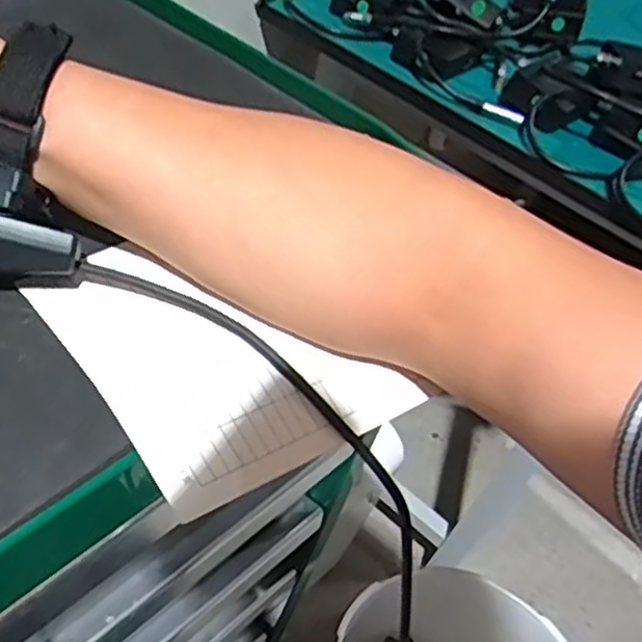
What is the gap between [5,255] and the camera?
11.55 inches

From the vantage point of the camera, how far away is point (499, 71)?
2.812 feet

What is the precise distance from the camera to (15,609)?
253mm

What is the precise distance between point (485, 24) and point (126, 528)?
0.747m

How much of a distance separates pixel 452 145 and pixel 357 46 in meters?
0.157

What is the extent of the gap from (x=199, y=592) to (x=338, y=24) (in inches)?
26.08

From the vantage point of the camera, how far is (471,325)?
29.1 centimetres

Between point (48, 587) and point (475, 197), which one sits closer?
point (48, 587)

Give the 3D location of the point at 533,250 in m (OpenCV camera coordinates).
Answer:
(0.077, -0.023, 0.297)

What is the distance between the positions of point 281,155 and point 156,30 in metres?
0.267

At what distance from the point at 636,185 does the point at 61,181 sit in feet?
1.915

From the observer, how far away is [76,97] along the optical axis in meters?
0.301

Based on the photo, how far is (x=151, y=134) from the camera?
0.982 ft

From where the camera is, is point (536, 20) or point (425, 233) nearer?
point (425, 233)

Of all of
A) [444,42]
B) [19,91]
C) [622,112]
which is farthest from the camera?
[444,42]

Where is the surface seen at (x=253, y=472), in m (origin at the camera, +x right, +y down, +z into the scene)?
(-0.027, 0.061, 0.282)

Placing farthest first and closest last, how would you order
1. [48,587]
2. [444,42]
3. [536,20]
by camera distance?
1. [536,20]
2. [444,42]
3. [48,587]

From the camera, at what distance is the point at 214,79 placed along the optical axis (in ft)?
1.623

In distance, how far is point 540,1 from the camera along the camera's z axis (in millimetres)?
924

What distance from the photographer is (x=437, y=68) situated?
2.657 ft

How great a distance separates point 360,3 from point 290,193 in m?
0.675

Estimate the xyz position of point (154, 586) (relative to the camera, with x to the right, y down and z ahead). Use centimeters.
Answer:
(-9.5, 15.2, 38.3)

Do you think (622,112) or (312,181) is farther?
(622,112)
